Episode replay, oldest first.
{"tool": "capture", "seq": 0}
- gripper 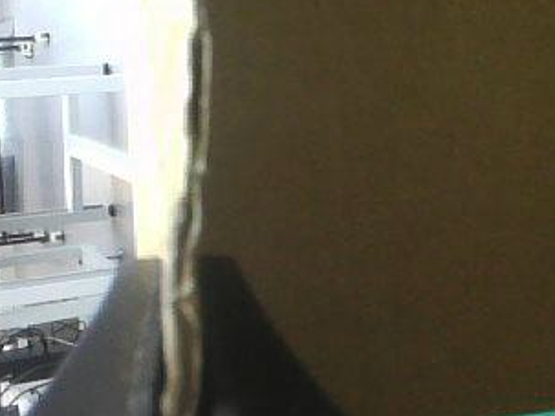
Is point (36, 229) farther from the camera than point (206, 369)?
Yes
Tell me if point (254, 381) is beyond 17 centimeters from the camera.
No
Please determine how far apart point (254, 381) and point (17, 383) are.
About 352.8 centimeters
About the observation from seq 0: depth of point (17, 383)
About 342.0 centimeters
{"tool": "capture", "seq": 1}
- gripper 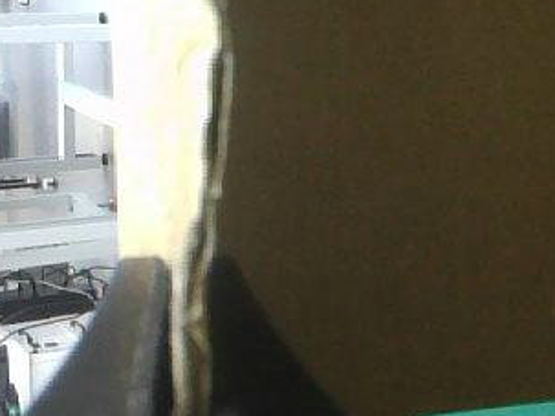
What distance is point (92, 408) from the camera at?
About 8.3 centimeters
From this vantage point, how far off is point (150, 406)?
About 8.5 centimeters
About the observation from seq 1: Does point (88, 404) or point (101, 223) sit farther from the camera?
Point (101, 223)
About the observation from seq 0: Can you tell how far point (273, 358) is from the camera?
About 9.3 centimeters
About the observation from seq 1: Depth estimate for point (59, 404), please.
About 8.3 centimeters
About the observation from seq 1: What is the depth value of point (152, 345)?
About 9.4 centimeters
